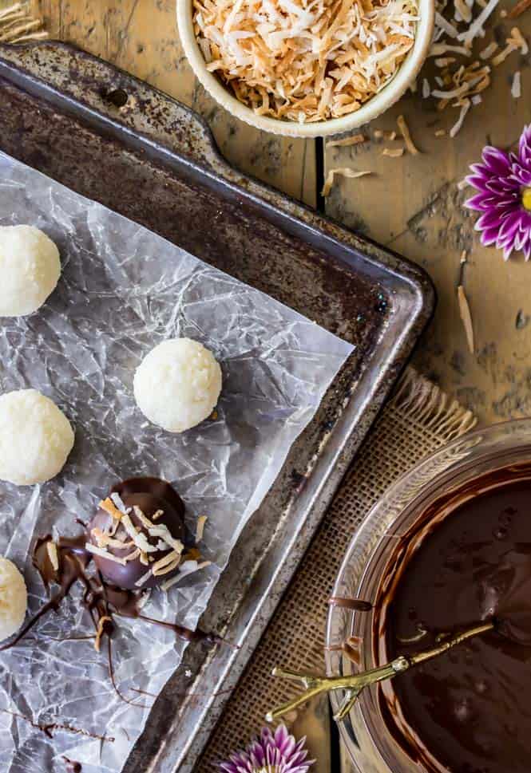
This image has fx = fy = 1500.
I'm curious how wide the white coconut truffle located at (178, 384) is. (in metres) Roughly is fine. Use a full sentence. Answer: The white coconut truffle located at (178, 384) is roughly 0.03m across.
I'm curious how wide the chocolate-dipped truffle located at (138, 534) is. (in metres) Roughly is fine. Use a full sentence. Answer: The chocolate-dipped truffle located at (138, 534) is roughly 0.03m across.
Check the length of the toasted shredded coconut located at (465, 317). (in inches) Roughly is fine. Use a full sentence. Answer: The longest measurement of the toasted shredded coconut located at (465, 317) is around 1in.
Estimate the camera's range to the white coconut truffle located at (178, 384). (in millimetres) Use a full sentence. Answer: The depth of the white coconut truffle located at (178, 384) is 475mm.
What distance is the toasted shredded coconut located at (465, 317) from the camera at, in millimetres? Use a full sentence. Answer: From where the picture was taken, the toasted shredded coconut located at (465, 317) is about 494mm away.
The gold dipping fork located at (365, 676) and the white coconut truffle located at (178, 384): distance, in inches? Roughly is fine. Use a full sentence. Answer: distance from the gold dipping fork located at (365, 676) to the white coconut truffle located at (178, 384) is roughly 5in
